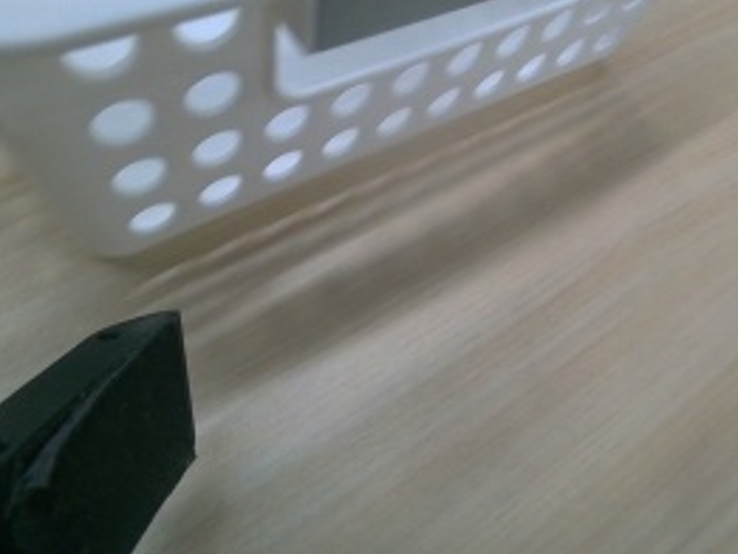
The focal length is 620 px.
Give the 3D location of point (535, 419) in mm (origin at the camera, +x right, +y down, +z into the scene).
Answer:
(36, 31, 131)

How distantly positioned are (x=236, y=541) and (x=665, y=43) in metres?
0.19

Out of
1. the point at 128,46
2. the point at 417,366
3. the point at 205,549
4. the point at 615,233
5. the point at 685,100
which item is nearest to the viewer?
the point at 128,46

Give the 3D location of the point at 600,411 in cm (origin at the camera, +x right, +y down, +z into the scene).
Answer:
(5.2, 3.0, 13.4)

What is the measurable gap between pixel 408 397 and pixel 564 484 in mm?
38

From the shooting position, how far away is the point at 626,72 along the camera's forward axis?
18.2 centimetres

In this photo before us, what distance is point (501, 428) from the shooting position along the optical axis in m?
0.13

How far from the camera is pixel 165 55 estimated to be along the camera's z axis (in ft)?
0.28

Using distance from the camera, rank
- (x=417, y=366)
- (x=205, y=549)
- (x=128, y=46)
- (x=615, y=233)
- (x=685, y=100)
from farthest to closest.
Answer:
(x=685, y=100) → (x=615, y=233) → (x=417, y=366) → (x=205, y=549) → (x=128, y=46)

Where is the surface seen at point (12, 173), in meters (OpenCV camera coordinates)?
(-0.077, -0.022, 0.137)

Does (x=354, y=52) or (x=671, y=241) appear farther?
(x=671, y=241)

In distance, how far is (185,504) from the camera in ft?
0.37

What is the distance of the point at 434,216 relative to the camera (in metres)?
0.15

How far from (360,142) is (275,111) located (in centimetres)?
3.2

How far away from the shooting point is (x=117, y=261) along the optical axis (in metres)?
0.13

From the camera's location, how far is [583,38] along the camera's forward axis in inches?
6.15

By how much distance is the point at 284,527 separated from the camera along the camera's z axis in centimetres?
11.4

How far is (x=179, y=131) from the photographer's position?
0.10 metres

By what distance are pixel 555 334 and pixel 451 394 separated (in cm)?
3.0

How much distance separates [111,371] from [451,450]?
7.4cm

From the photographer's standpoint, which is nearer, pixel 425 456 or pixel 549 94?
pixel 425 456

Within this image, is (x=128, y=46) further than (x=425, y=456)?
No

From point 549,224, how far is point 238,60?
0.09m
